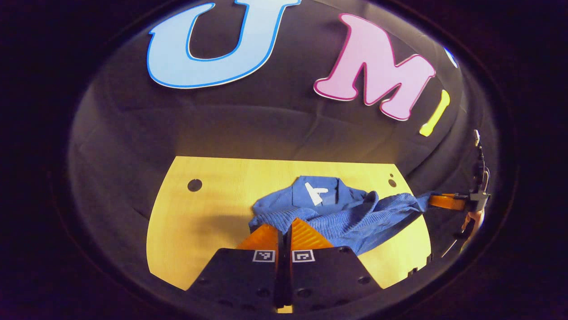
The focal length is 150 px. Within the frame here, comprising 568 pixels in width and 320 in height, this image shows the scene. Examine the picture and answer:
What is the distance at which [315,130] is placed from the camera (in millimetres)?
395

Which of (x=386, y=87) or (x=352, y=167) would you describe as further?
(x=352, y=167)

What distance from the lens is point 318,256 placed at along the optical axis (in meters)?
0.07

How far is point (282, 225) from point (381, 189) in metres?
0.62

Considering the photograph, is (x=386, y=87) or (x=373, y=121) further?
(x=373, y=121)

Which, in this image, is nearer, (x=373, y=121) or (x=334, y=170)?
(x=373, y=121)

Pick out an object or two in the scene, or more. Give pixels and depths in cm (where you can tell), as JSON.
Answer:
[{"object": "white label", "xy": [315, 193], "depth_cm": 45.2}, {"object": "yellow wooden table", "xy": [207, 210]}, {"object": "blue knit garment", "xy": [346, 214]}]

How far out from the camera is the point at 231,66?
0.671ft

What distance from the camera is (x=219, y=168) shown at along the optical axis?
0.46 m

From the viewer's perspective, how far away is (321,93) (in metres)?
0.28

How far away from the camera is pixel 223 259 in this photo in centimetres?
6.1

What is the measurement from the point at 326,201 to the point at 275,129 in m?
0.30

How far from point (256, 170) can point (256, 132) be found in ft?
0.53

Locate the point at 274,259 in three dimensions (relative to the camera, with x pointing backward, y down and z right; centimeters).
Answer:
(-6.5, 6.6, -0.5)

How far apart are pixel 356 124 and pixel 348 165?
0.849 ft

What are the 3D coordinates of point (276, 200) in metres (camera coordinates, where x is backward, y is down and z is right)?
(-0.403, 0.134, -0.022)

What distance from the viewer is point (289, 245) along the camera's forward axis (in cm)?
8.9

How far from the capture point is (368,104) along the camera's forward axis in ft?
1.01
